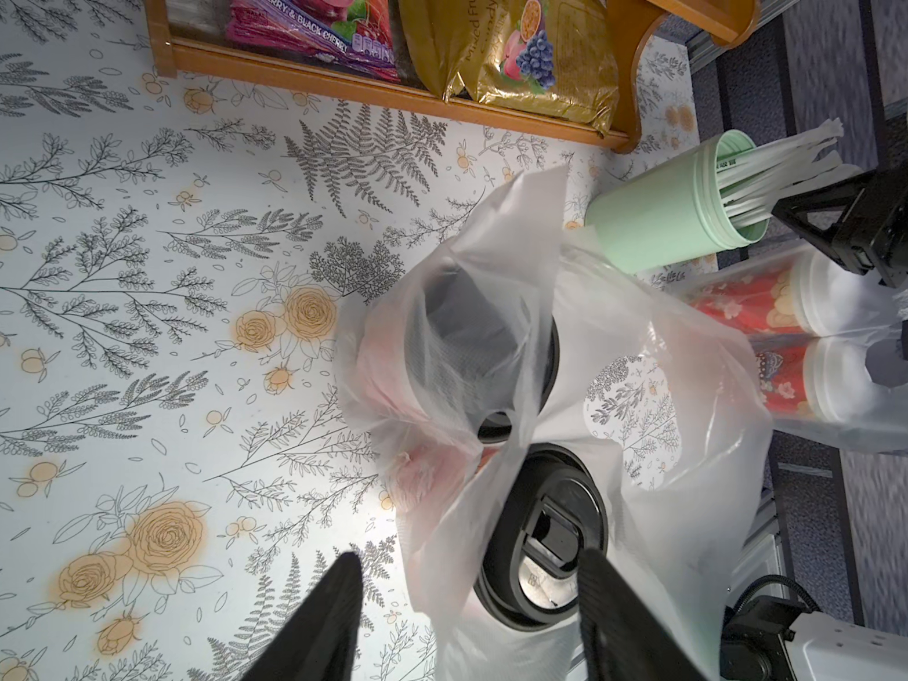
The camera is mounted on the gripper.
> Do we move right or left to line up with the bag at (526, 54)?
Right.
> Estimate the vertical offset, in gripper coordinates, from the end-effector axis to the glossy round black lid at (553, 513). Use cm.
Down: 7.1 centimeters.
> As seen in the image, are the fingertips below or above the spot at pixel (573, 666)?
Above.
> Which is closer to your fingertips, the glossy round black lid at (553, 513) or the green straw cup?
The glossy round black lid.
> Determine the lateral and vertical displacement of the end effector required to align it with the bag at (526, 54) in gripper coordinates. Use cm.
Right: 6.1 centimeters and up: 15.4 centimeters.
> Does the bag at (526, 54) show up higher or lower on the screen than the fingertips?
Higher.
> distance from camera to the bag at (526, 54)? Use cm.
38.2 centimeters.
